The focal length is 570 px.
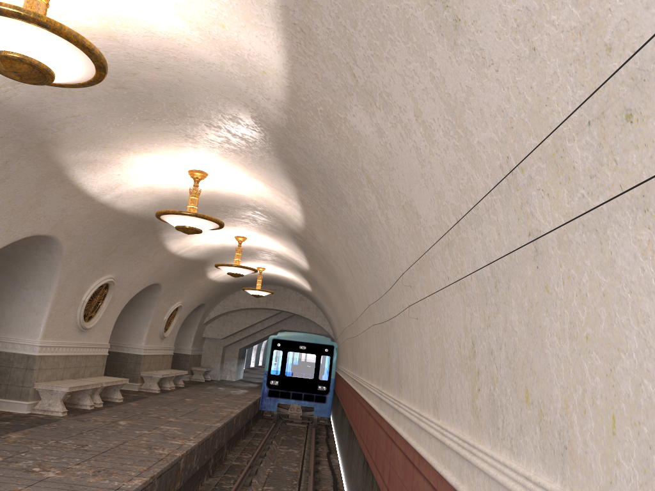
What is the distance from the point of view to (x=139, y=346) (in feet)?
51.6

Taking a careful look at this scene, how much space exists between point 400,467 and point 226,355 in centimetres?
2078

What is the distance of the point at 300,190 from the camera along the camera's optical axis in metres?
7.13

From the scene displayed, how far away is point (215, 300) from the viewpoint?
2156cm

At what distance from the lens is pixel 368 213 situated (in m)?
4.81

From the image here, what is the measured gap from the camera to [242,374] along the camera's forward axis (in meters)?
26.6

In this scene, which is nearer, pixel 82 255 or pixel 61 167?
pixel 61 167

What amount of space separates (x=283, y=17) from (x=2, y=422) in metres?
8.02

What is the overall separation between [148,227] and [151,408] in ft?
13.1

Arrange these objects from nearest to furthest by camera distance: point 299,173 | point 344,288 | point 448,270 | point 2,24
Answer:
point 448,270 < point 2,24 < point 299,173 < point 344,288

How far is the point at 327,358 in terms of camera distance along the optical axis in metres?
17.3

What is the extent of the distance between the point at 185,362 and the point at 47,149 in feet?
52.0

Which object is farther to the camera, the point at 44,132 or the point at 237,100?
the point at 44,132

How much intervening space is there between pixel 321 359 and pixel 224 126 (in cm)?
1190

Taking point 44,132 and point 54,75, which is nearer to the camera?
point 54,75

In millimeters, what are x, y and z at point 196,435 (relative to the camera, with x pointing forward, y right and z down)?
(9410, -2170, 3146)

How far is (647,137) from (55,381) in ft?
36.5

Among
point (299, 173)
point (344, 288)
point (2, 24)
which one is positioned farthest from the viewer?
point (344, 288)

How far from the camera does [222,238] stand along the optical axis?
13.5 meters

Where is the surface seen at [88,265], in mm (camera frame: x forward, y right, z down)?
(10528, -4434, 374)

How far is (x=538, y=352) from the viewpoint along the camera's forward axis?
185 cm

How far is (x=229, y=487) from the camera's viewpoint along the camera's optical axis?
1004 cm

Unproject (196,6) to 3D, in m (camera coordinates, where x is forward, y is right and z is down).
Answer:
(4.06, -0.94, -1.71)
